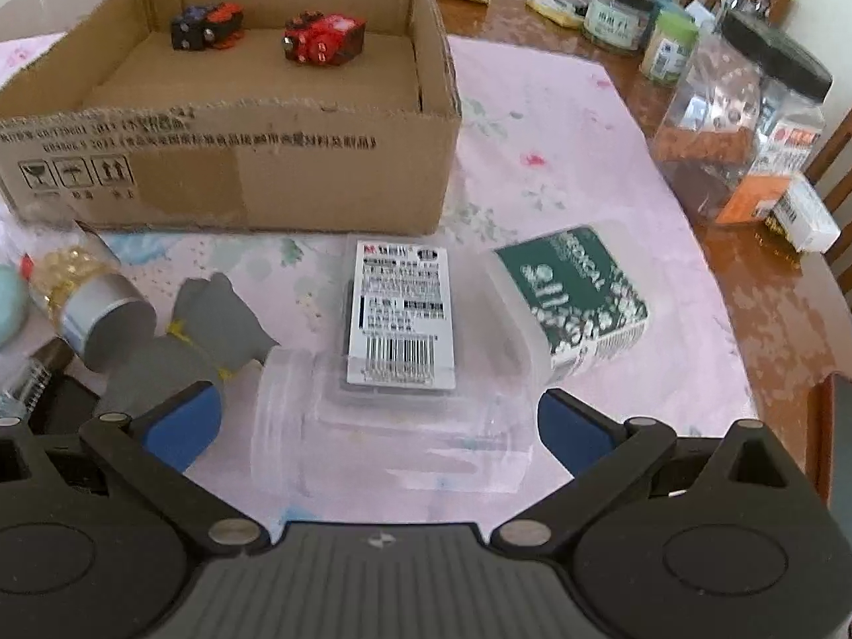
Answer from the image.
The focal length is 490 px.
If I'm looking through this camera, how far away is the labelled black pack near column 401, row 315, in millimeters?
It's roughly 217 millimeters from the lens.
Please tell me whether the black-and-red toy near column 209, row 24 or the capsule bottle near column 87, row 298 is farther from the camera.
That's the black-and-red toy.
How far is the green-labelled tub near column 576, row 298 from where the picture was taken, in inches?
I'd say 7.6 inches.
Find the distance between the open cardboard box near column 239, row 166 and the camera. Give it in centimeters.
Close to 21.2 centimeters.
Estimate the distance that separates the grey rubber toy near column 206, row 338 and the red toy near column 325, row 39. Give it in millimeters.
approx 246 millimeters
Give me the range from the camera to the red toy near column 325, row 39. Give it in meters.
Roughly 0.322 meters.
